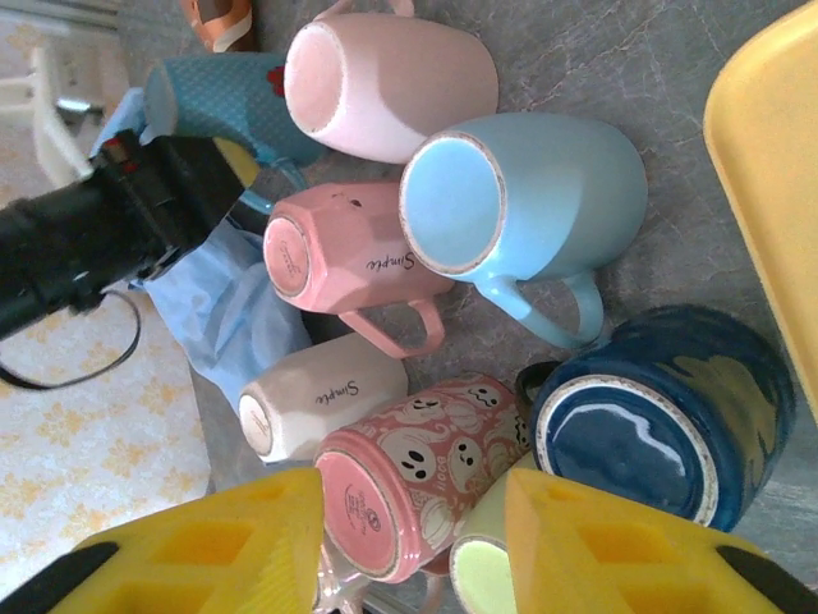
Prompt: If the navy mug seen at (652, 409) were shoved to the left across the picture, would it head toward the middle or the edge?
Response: the middle

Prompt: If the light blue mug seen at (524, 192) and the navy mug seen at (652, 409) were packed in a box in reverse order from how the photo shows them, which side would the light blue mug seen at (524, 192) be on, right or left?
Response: right

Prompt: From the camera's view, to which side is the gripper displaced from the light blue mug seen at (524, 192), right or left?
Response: left

